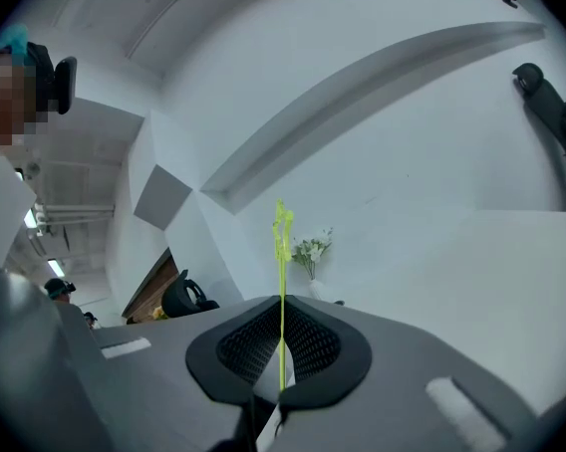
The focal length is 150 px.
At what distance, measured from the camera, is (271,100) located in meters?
0.476

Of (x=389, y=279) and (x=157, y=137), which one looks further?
(x=157, y=137)

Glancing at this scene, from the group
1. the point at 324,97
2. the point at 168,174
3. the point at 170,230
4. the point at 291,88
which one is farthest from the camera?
the point at 170,230

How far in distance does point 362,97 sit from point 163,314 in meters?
1.839

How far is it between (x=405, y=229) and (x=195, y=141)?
101.4 cm

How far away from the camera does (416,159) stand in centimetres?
43.4

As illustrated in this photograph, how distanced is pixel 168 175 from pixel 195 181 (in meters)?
0.127

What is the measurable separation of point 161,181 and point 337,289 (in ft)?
2.996

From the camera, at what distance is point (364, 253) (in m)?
0.538

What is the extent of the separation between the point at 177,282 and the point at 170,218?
18.32 inches

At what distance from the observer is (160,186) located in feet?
1.911

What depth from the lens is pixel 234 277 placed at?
1.872 ft

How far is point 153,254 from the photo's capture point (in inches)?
38.69

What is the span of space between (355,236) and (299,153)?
418 millimetres

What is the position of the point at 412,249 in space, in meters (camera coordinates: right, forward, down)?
(0.486, 0.463, 0.090)

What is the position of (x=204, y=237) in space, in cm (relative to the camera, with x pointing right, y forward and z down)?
(-34.0, 61.0, 5.1)

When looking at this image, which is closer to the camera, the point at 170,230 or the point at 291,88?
the point at 291,88

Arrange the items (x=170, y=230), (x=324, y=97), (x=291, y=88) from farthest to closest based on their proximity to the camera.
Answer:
(x=170, y=230) → (x=324, y=97) → (x=291, y=88)

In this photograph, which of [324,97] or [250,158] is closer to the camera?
[324,97]

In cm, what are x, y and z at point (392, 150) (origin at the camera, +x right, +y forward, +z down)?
(42.2, 46.9, -28.9)

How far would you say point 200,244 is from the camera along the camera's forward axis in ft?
2.050

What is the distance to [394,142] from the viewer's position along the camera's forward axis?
46.2 cm

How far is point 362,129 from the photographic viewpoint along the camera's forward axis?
50.5cm
